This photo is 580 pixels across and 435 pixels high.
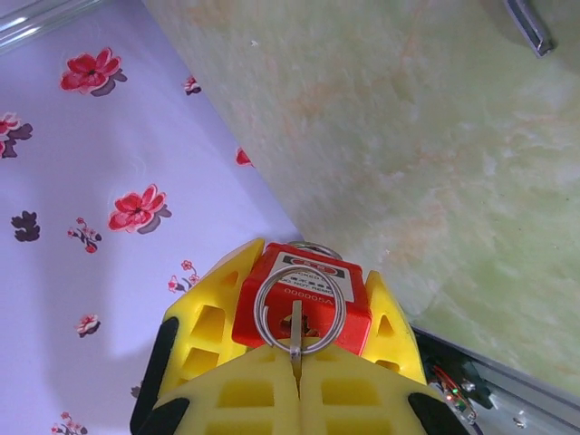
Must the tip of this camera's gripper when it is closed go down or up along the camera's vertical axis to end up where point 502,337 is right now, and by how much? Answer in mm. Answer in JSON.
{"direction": "down", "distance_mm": 58}

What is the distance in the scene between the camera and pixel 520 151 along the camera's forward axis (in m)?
0.163

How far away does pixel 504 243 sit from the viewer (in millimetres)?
210

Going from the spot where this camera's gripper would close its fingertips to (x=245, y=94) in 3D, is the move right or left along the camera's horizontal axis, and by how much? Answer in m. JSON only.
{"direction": "left", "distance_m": 0.061}

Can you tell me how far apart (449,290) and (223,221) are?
0.502 meters

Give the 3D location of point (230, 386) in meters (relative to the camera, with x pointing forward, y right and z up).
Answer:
(0.072, -0.013, -0.034)

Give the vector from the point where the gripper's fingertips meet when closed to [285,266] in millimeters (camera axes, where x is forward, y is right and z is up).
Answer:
(17, -4, 21)

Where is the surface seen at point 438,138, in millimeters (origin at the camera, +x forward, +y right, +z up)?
(204, 84, 46)

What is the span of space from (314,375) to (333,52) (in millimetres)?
222

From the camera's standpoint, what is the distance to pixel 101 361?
0.657 metres

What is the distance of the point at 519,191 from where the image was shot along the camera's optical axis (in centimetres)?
17.8

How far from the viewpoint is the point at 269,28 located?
11.45 inches

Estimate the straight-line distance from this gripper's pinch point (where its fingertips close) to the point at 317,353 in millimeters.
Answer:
13

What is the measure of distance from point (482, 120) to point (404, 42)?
0.057m

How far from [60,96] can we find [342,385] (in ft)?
2.552

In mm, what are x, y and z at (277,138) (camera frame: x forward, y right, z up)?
(437, -18, 99)

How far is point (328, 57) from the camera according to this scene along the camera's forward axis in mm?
247

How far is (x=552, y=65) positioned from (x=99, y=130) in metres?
0.721

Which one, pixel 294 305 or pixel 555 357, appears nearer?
pixel 294 305

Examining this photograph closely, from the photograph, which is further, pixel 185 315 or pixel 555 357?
pixel 555 357

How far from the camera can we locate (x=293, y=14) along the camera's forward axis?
0.825 ft

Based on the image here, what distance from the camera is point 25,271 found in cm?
63.3

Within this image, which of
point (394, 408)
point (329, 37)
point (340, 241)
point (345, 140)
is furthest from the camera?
point (340, 241)

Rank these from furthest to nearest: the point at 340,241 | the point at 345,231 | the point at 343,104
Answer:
1. the point at 340,241
2. the point at 345,231
3. the point at 343,104

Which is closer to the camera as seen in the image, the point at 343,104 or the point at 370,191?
the point at 343,104

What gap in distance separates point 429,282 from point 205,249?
0.488m

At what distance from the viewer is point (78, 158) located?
660mm
